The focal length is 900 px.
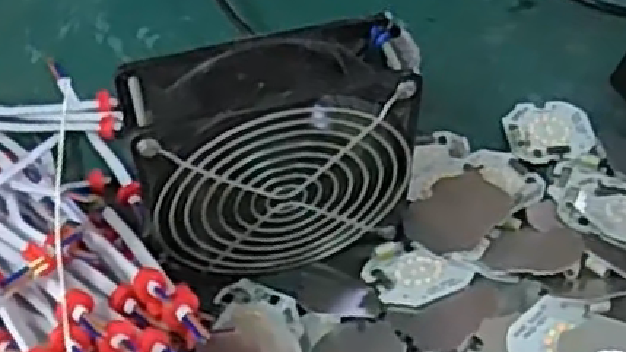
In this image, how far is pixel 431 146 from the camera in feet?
1.594

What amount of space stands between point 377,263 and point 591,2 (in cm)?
24.5

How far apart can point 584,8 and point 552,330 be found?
25.5 cm

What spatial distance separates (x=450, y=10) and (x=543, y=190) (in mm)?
151

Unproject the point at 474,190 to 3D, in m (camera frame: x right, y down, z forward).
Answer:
(0.082, 0.007, 0.449)

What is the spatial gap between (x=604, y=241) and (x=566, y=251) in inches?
0.79

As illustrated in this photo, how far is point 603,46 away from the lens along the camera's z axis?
1.729 feet

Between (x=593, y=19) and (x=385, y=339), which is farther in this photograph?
(x=593, y=19)

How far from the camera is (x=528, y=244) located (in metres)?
0.418

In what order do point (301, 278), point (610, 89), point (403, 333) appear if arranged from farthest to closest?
1. point (610, 89)
2. point (301, 278)
3. point (403, 333)

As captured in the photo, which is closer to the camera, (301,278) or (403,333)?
(403,333)

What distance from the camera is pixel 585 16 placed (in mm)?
545

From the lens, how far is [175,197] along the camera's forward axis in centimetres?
37.1

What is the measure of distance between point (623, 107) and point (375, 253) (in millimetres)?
178

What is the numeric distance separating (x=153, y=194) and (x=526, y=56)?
0.262m

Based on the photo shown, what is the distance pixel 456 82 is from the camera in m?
0.518

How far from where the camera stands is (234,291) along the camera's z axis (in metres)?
0.428

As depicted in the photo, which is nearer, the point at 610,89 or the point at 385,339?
the point at 385,339

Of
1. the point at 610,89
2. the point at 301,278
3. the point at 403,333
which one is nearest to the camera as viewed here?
the point at 403,333

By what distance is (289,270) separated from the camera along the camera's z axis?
1.424 ft

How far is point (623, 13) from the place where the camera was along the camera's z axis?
0.548 metres

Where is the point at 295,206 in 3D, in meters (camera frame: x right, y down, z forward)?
(-0.007, 0.014, 0.401)

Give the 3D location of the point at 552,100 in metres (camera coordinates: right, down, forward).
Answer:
(0.137, -0.043, 0.505)
